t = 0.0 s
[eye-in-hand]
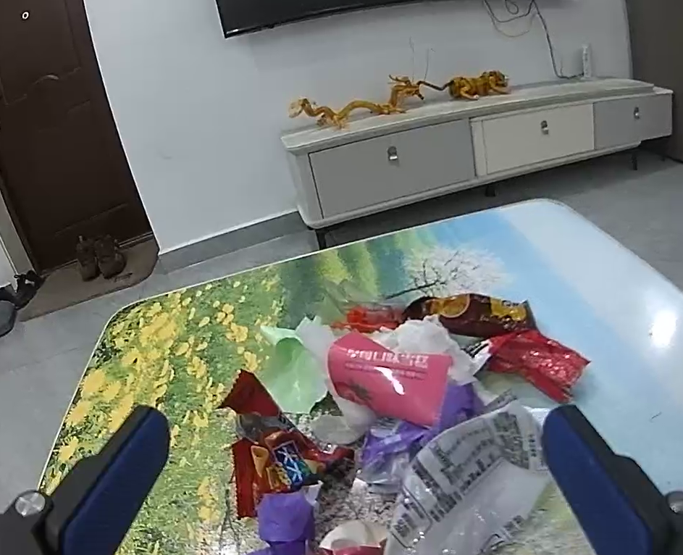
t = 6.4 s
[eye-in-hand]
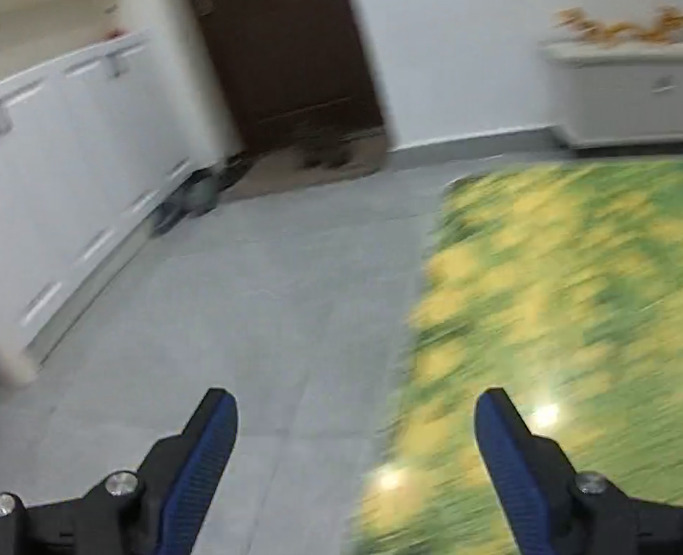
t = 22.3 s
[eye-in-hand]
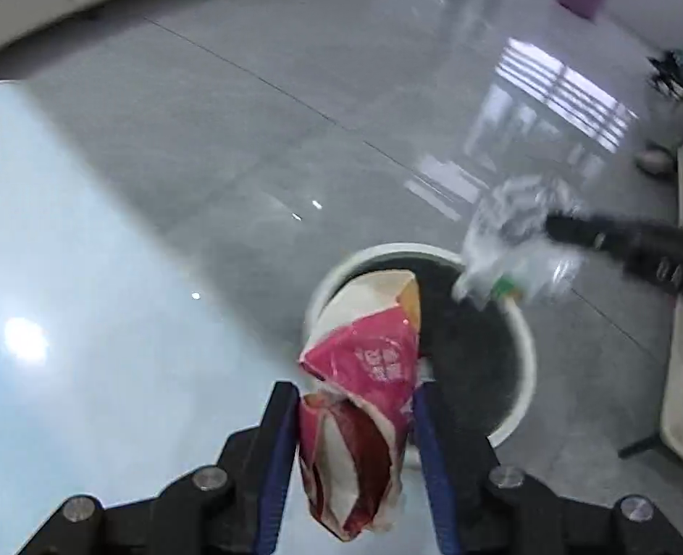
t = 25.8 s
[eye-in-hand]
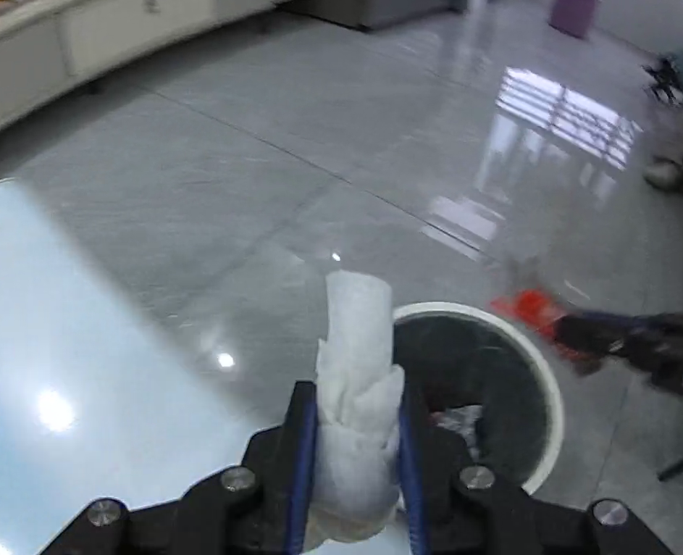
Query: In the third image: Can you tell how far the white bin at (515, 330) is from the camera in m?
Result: Approx. 0.48 m.
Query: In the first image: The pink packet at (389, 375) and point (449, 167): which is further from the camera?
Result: Point (449, 167).
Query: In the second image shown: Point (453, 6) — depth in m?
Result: Approx. 1.31 m.
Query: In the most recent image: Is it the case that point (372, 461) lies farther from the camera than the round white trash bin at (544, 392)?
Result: Nope.
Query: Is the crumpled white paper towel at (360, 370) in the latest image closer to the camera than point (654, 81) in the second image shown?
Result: Yep.
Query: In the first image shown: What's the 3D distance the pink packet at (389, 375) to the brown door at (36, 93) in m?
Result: Approx. 2.53 m.
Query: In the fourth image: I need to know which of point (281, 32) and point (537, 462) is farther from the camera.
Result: Point (281, 32).
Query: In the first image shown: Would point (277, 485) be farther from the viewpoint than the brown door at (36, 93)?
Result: Nope.
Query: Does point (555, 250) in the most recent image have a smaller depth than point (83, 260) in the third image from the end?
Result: Yep.
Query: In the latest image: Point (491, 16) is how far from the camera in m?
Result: Approx. 2.47 m.
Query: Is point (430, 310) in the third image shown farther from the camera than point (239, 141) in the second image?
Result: Nope.
